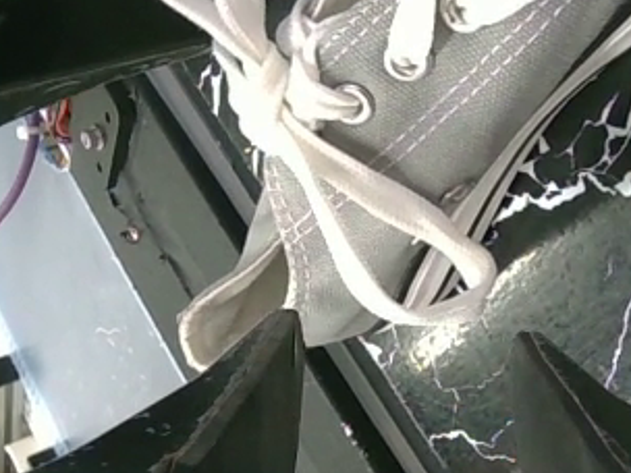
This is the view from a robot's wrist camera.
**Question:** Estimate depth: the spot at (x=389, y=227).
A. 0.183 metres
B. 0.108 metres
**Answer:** A

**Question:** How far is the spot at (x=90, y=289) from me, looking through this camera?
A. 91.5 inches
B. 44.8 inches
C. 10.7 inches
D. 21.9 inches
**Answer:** D

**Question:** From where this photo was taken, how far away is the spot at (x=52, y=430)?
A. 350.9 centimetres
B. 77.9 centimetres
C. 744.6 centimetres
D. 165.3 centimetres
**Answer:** B

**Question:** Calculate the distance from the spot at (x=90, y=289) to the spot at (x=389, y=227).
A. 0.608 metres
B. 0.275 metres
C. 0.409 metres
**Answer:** C

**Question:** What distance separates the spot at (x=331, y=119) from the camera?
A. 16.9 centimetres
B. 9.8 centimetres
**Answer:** A

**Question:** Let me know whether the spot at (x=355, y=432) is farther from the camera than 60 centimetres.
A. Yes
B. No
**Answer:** B

